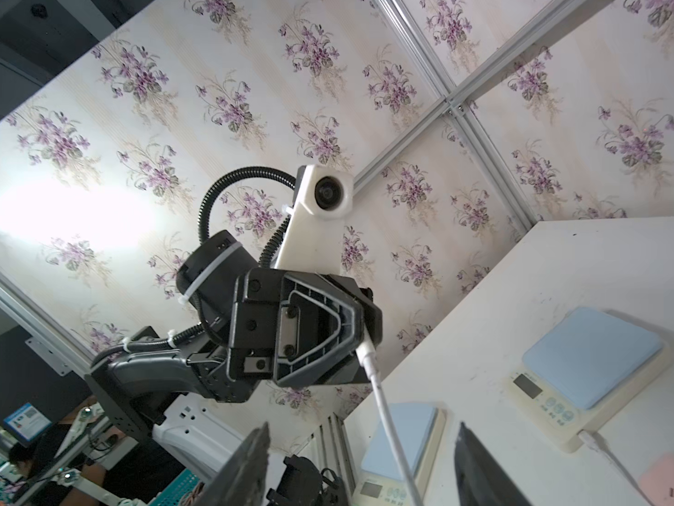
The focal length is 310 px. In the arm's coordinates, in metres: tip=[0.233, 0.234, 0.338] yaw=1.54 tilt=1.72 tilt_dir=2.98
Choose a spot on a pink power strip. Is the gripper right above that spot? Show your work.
Pink power strip: pixel (665, 484)
Spot straight below the gripper: below the image
Error right in the image ≈ 0.101 m
Error up in the image ≈ 0.139 m
Image right, in the arm's axes = (cos(yaw), sin(yaw)) = (cos(1.54), sin(1.54)) = (0.031, 1.000)
Image up, in the arm's axes = (-sin(yaw), cos(yaw)) = (-1.000, 0.031)
Move = error right × image right + error up × image up = 0.101 × (0.031, 1.000) + 0.139 × (-1.000, 0.031) = (-0.136, 0.105) m
New position = tip + move = (0.233, 0.234) + (-0.136, 0.105) = (0.097, 0.339) m
Distance to move = √((-0.136)² + 0.105²) = 0.172 m
Lined up (within 0.02 m)? 0.172 ≥ 0.02, so no
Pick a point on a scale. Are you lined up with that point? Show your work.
Scale: pixel (595, 361)
Spot straight below the gripper: below the image
Error right in the image ≈ 0.146 m
Error up in the image ≈ 0.276 m
Image right, in the arm's axes = (cos(yaw), sin(yaw)) = (cos(1.54), sin(1.54)) = (0.031, 1.000)
Image up, in the arm's axes = (-sin(yaw), cos(yaw)) = (-1.000, 0.031)
Move = error right × image right + error up × image up = 0.146 × (0.031, 1.000) + 0.276 × (-1.000, 0.031) = (-0.271, 0.155) m
New position = tip + move = (0.233, 0.234) + (-0.271, 0.155) = (-0.038, 0.389) m
Distance to move = √((-0.271)² + 0.155²) = 0.312 m
Lined up (within 0.02 m)? 0.312 ≥ 0.02, so no
